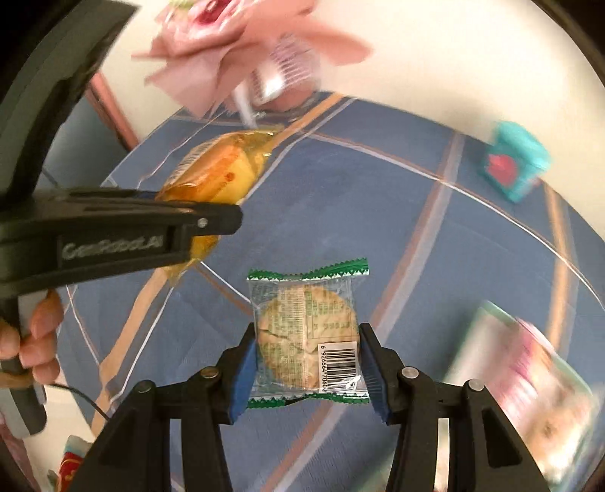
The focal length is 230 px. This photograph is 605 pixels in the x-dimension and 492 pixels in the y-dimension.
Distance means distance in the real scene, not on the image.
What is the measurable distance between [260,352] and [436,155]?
0.301m

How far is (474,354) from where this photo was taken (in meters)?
0.142

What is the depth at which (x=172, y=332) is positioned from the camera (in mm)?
181

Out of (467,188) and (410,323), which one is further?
(467,188)

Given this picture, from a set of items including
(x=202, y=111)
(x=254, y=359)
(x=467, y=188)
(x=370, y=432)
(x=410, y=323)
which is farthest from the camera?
(x=202, y=111)

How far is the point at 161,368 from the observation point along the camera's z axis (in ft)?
0.548

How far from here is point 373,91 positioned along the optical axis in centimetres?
32.4

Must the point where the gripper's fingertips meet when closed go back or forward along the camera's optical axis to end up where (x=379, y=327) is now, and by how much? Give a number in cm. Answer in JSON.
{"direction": "forward", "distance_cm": 3.8}

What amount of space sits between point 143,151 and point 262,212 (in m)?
0.375

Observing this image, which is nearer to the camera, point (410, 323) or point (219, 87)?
point (410, 323)

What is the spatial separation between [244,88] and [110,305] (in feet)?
1.055

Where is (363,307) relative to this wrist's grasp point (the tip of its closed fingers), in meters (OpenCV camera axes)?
(0.043, -0.005, 0.046)

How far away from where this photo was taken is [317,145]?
0.876 ft

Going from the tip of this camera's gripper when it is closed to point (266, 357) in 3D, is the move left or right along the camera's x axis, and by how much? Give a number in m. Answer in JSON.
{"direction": "left", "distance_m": 0.019}

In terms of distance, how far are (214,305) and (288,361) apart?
0.395 ft

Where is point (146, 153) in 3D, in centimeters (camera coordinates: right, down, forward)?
(-32.3, -22.8, 34.8)

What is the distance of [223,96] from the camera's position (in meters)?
0.216

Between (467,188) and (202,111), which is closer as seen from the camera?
(467,188)

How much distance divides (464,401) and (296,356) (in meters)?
0.070

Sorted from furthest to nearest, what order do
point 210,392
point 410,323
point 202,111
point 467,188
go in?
1. point 202,111
2. point 467,188
3. point 410,323
4. point 210,392

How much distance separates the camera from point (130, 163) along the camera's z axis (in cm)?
34.7

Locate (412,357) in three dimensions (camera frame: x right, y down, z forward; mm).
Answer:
(80, 69, 153)

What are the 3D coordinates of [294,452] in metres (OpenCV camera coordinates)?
(-0.009, 0.136, 0.132)

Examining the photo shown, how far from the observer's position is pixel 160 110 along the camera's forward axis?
0.640 metres

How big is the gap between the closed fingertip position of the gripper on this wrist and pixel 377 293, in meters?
0.076

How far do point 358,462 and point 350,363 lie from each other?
107mm

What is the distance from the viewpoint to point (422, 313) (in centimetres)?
16.7
